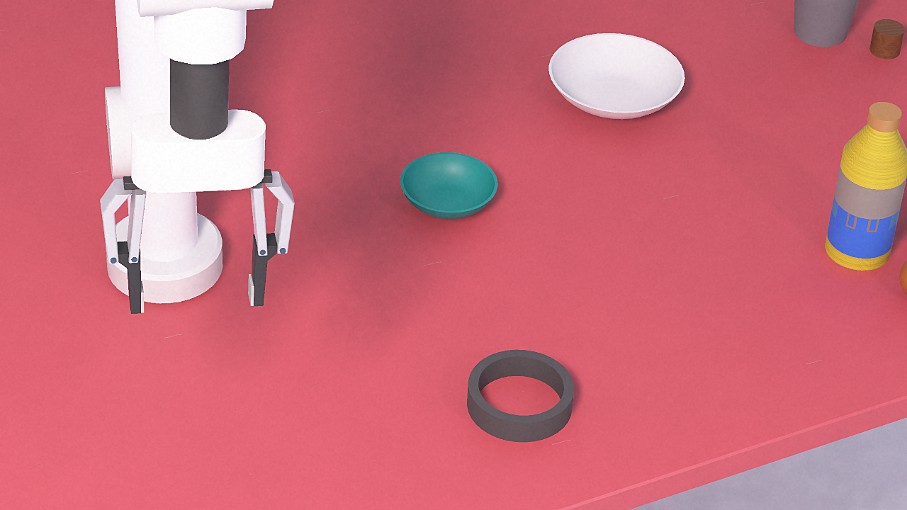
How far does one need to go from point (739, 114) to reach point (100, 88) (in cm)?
66.2

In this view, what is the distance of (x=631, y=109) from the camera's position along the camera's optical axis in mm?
2414

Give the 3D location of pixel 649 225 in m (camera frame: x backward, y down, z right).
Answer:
(-2.276, -0.029, 0.191)

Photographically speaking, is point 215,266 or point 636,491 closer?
point 636,491

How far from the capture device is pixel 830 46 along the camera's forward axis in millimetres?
2524

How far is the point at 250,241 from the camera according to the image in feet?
7.321

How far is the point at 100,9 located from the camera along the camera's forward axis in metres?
2.518

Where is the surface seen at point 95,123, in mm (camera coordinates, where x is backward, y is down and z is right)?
(-2362, -133, -363)

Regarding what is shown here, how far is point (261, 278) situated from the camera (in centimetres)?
173.8

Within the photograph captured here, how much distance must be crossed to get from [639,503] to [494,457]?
0.132 meters

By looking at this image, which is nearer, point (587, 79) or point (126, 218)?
point (126, 218)

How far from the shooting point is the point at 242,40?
1.602 meters

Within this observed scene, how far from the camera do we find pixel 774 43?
252.5 centimetres

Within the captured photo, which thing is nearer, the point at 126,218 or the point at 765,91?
the point at 126,218

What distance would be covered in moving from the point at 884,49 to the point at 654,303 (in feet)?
1.627

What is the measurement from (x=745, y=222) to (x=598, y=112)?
19.7 centimetres

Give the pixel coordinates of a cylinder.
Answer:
(886,39)

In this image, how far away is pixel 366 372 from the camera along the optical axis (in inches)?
82.62
